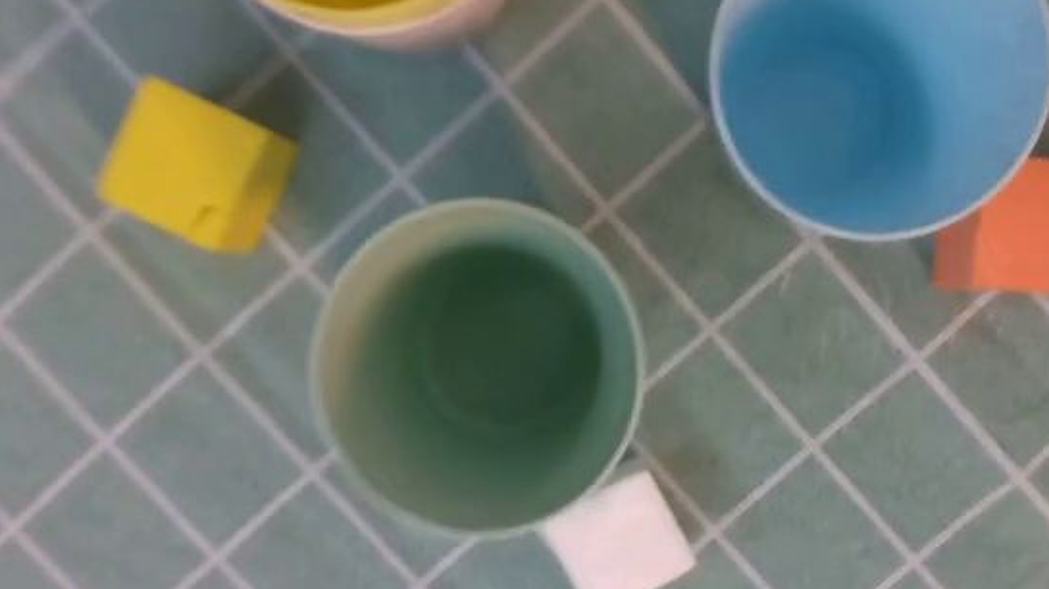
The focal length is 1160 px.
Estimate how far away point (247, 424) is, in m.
0.38
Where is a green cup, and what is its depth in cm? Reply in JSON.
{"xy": [478, 347], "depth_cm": 37.2}
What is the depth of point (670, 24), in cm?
36.4
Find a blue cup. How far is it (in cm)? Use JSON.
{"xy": [884, 60], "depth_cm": 35.5}
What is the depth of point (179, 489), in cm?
38.7
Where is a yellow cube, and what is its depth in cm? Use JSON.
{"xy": [203, 174], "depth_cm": 34.2}
